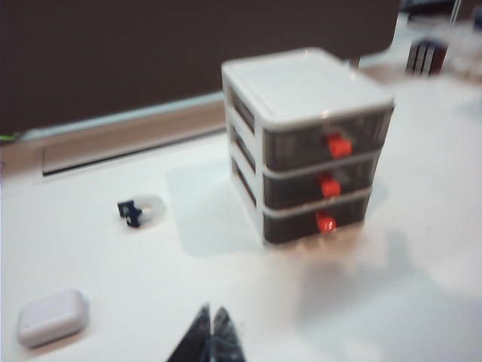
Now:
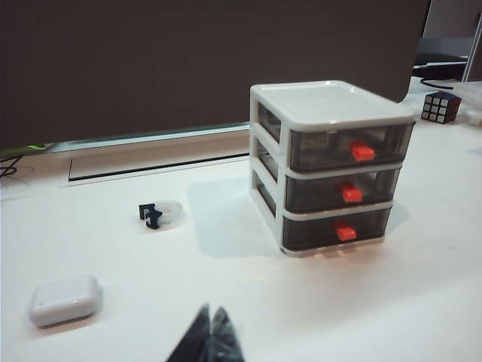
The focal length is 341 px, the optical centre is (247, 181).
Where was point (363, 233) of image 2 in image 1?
[343, 220]
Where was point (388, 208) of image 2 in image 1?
[368, 194]
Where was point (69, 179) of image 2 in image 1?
[44, 173]
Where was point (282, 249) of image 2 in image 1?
[264, 242]
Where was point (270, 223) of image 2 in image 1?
[252, 215]
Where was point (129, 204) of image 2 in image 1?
[107, 199]
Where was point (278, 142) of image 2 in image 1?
[253, 134]
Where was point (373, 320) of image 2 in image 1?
[353, 312]
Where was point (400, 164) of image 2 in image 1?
[379, 151]
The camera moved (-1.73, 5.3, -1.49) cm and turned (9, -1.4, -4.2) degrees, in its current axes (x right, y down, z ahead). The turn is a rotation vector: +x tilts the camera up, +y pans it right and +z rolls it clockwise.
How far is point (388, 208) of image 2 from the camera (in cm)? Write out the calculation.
In image 1: (368, 194)
Lens distortion: small
Without the rotation = (368, 194) rotated by (-9, 1.4, 4.2) degrees = (377, 258)
Parallax in y = 258 - 208 = 50 px
Pixels from centre = 258 - 181 = 77 px
Depth = (focal length × move down - pixels from centre × move ahead) / parallax = (341 × 5.3 - 77 × (-1.49)) / 50 = (1807.3 - (-114.73)) / 50 = 1922.03 / 50 = 38.4 cm
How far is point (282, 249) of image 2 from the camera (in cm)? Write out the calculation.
In image 1: (264, 242)
Lens distortion: small
Without the rotation = (264, 242) rotated by (-9, 1.4, 4.2) degrees = (267, 301)
Parallax in y = 301 - 249 = 52 px
Pixels from centre = 301 - 181 = 120 px
Depth = (focal length × move down - pixels from centre × move ahead) / parallax = (341 × 5.3 - 120 × (-1.49)) / 52 = (1807.3 - (-178.8)) / 52 = 1986.1 / 52 = 38.2 cm
